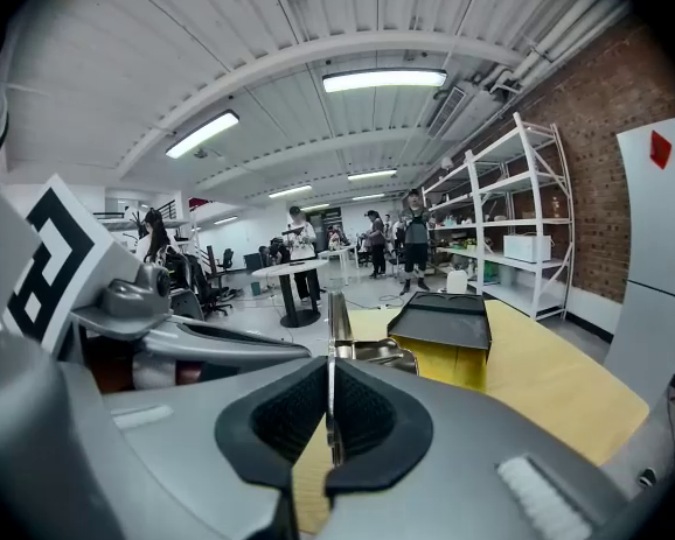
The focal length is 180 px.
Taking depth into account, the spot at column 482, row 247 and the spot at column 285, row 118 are 10.88m apart.
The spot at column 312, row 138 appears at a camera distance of 8.75m.
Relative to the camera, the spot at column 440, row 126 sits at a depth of 7.34m.
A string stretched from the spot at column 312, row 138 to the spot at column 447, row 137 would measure 7.79m.
